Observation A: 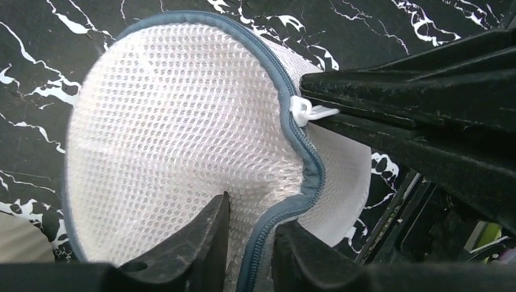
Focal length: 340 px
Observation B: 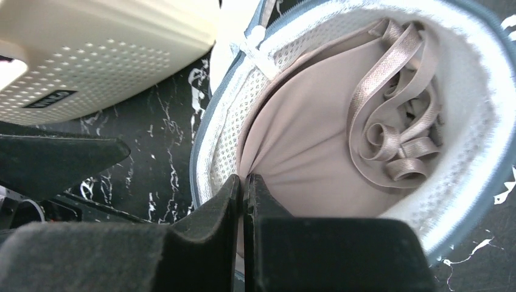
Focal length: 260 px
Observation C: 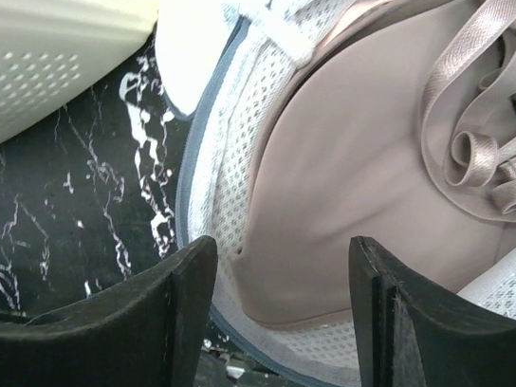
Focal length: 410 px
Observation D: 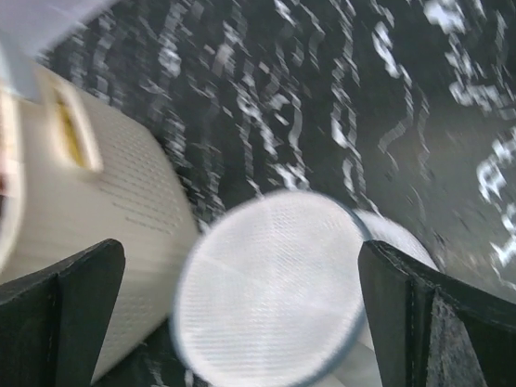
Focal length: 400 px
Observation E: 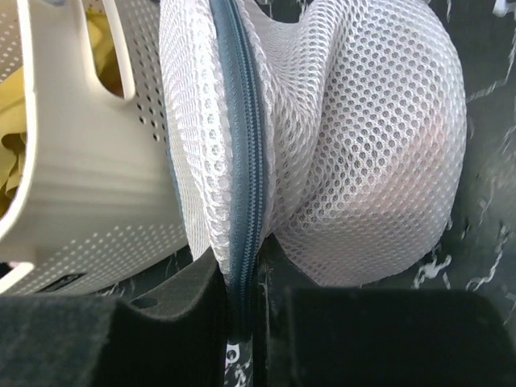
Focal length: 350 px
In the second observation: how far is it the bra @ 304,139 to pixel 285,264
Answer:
That's roughly 12.2 cm.
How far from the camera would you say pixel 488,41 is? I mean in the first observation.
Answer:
Somewhere near 12.6 cm.
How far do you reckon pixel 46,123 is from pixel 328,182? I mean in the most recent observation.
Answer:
Close to 14.1 cm.
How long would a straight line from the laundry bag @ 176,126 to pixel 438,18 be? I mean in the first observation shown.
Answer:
roughly 35.6 cm
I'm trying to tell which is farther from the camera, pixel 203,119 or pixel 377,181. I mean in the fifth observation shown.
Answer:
Probably pixel 377,181.
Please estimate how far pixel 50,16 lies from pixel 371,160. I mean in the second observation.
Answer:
I'd say 20.1 cm.
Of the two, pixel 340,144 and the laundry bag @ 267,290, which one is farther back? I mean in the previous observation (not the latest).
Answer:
Pixel 340,144, it's more distant.
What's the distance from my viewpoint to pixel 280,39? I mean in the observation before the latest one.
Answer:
That's 41.9 cm.
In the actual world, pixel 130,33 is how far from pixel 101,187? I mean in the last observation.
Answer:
Close to 11.8 cm.
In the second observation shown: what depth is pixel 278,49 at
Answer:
14.5 cm or so.
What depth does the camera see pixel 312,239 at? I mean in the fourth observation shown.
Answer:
Approximately 30.5 cm.
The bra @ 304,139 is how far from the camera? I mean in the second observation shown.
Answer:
Roughly 15.1 cm from the viewpoint.
